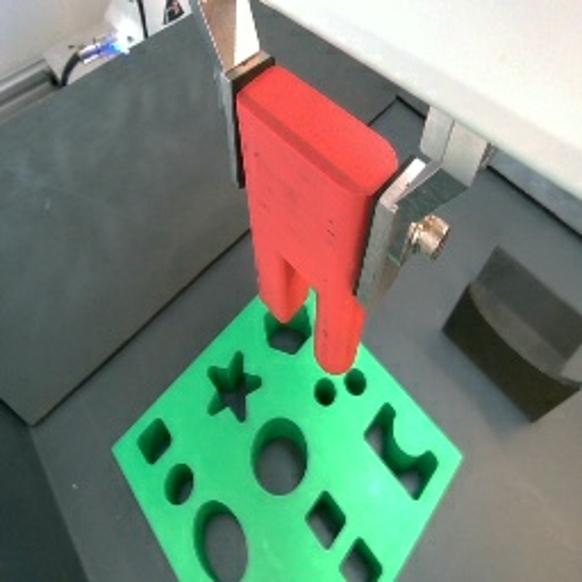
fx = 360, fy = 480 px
As far as I can tell, the spot at (201, 428) is 33.5 centimeters from the camera.
The distance from the spot at (101, 330) to the spot at (437, 492) is 37.2 centimeters.
The camera's distance to the spot at (237, 496) comes out to 31.0 centimeters.
